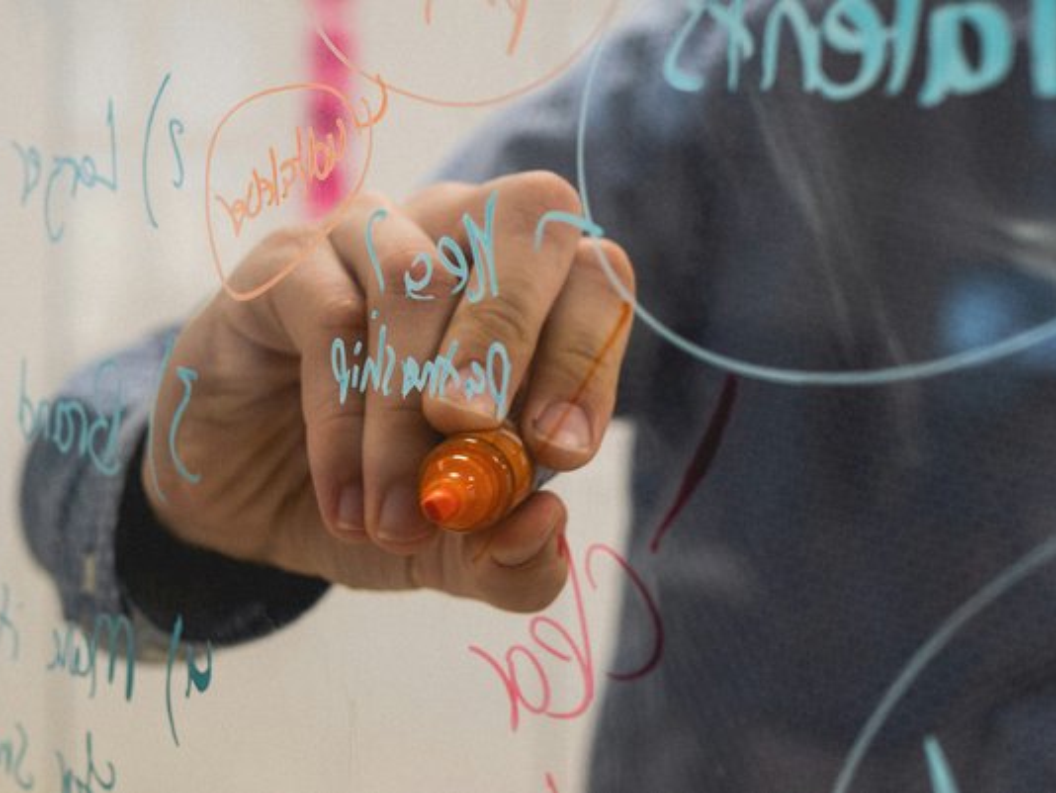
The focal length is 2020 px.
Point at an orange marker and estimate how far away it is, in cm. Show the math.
Position in the image: (475, 479)
Edges: (418, 505), (528, 453)
Size in the image = √((528 - 418)² + (505 - 453)²) = 122 px
Real size ≈ 2.4 cm
Distance = focal length · real size / size in the image = 2020 · 2.4 / 122 = 39.7 cm
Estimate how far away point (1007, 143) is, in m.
0.338
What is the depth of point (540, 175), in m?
0.399
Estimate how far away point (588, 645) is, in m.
0.400
